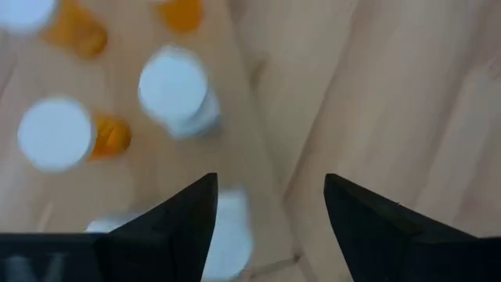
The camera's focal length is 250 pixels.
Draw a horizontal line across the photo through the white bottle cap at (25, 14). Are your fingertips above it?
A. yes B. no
B.
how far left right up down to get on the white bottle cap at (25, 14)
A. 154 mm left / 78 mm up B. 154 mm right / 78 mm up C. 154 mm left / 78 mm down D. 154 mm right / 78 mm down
A.
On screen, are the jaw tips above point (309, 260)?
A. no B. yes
B.
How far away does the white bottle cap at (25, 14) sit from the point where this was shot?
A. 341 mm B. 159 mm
B.
